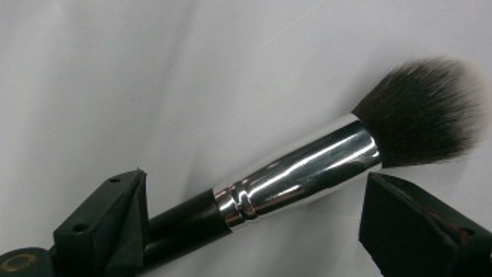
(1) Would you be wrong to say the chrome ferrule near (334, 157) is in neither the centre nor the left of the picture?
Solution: No
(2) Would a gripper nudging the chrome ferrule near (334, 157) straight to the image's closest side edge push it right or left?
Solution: Right
